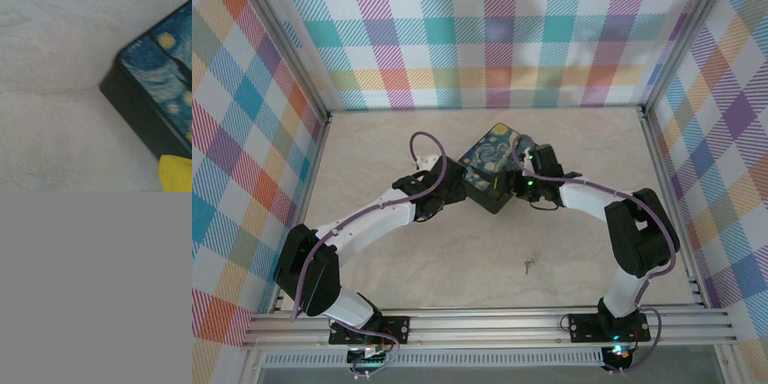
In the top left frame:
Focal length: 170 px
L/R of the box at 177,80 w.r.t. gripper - Right.
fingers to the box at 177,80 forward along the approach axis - 8.3 cm.
